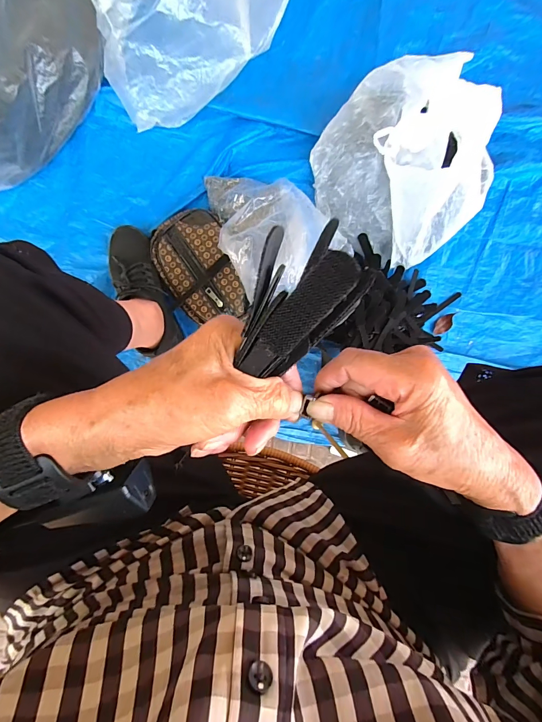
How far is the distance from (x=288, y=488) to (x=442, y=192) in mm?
486

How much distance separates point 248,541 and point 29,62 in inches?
27.92

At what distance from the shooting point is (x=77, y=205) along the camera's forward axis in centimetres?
60.8

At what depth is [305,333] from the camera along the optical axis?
15.7 centimetres

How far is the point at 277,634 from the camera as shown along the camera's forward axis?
0.17 meters

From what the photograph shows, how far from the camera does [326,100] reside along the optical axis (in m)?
0.60

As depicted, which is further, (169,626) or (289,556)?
(289,556)

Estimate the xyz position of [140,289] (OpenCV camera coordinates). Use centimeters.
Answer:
(-21.1, -11.5, 54.4)

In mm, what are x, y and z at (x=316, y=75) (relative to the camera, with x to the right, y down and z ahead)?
(81, -507, 598)

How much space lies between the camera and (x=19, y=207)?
0.61 meters

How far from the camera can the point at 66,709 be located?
0.16 metres

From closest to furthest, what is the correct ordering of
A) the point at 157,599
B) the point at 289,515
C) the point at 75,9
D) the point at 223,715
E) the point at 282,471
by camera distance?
the point at 223,715, the point at 157,599, the point at 289,515, the point at 282,471, the point at 75,9

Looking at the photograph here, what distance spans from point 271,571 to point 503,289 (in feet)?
2.27

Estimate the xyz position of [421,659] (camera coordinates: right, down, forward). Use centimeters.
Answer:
(9.0, 17.8, 20.1)

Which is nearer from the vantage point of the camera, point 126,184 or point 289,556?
point 289,556

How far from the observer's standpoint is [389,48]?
0.59 metres

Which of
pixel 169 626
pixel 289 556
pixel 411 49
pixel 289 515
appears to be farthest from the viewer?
pixel 411 49

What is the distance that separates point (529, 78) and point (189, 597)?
3.055 ft

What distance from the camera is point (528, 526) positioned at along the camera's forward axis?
201 mm

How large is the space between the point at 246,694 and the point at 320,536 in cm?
16.3

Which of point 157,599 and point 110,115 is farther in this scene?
point 110,115

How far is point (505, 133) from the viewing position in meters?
0.62

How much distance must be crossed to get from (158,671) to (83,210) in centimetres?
67.7
